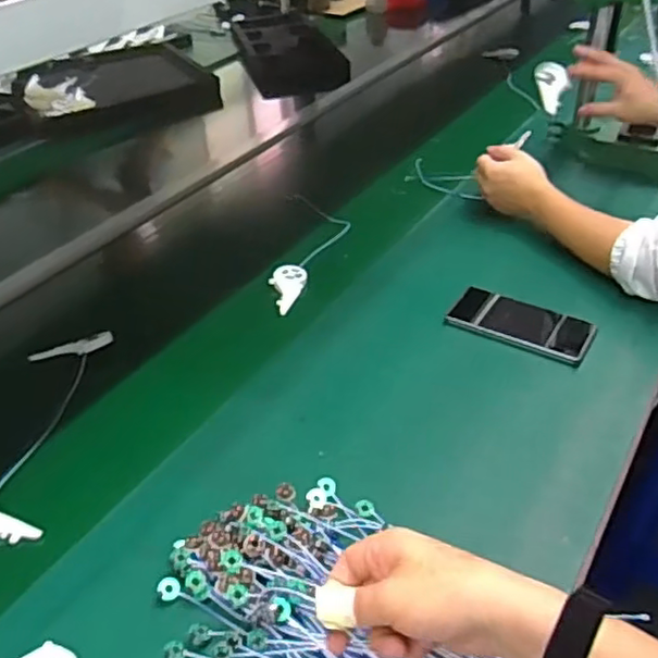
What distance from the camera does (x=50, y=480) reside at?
27.02 inches

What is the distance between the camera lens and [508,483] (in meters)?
0.67

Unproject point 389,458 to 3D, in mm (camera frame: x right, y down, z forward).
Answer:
(62, 131, 694)

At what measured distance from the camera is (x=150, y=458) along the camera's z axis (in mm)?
725

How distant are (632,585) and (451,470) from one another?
707mm

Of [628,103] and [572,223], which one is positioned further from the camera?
[628,103]

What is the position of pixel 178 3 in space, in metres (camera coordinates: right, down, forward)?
(-0.449, -0.973, 2.020)

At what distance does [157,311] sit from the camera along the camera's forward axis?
2061 mm

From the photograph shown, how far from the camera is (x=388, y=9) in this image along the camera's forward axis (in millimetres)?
2128

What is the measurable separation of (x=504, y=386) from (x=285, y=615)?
1.184ft

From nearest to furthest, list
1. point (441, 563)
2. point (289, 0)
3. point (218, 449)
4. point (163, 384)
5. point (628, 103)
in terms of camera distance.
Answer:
point (441, 563), point (218, 449), point (163, 384), point (628, 103), point (289, 0)

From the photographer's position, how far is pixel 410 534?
1.476 feet

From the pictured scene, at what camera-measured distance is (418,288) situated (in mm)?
891

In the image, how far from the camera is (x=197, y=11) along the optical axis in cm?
202.9

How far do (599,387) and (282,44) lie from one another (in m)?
1.38

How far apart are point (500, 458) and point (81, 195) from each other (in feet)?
5.95

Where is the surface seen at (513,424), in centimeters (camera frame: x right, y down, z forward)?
(19.6, 10.1, 72.5)

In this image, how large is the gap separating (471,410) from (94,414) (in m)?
0.42

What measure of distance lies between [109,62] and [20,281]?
0.88m

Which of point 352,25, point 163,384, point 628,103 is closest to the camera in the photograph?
point 163,384

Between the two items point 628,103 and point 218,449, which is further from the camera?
point 628,103

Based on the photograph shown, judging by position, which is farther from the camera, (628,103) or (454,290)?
(628,103)

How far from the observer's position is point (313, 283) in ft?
3.04
